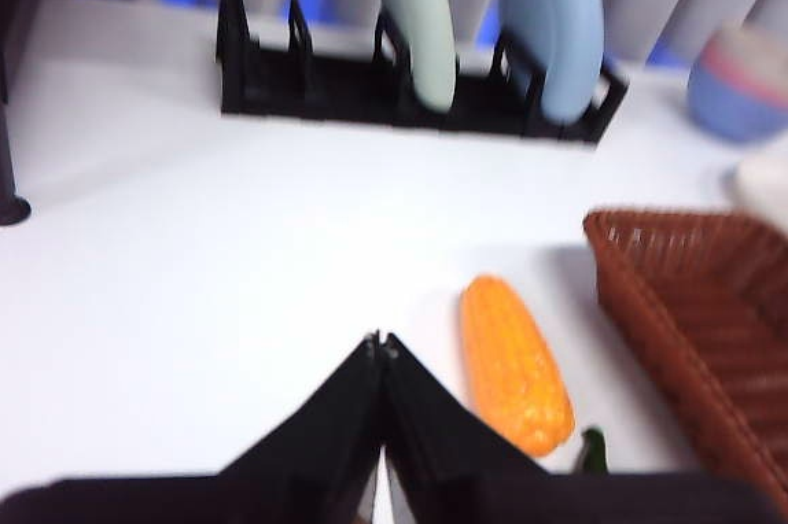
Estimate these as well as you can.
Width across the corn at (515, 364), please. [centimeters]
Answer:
I'd put it at 5.6 centimeters.
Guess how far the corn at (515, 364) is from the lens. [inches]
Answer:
That's 13.9 inches.
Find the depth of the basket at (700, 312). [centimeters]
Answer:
About 48.1 centimeters.
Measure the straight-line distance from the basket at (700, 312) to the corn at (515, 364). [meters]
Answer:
Best guess: 0.213 meters.
